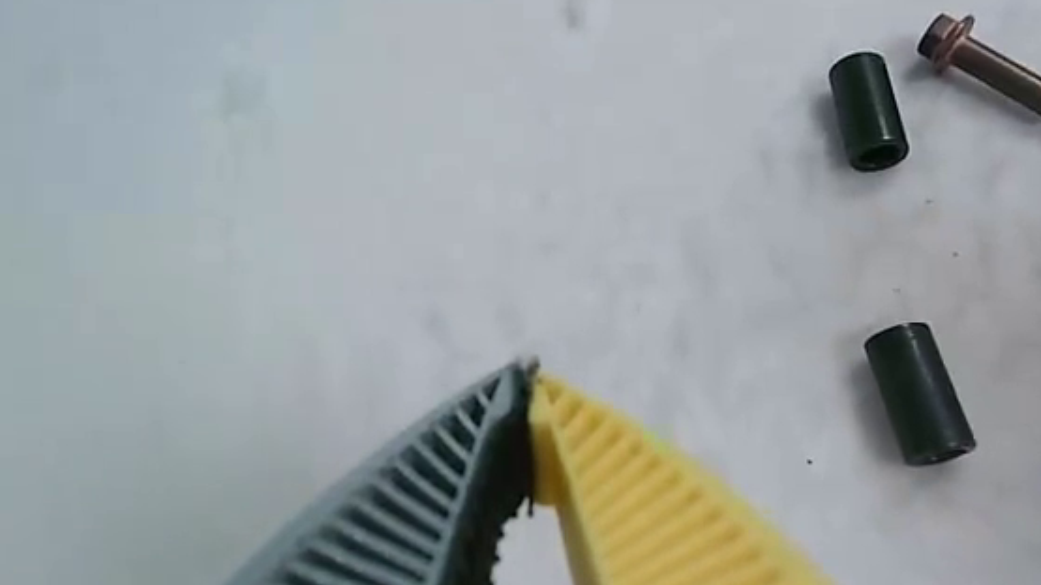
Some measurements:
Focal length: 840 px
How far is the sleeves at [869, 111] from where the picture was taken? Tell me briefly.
About 26.3 centimeters.

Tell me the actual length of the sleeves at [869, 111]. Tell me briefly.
3.8 centimeters.

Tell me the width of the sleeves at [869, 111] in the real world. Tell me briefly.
About 1.9 centimeters.

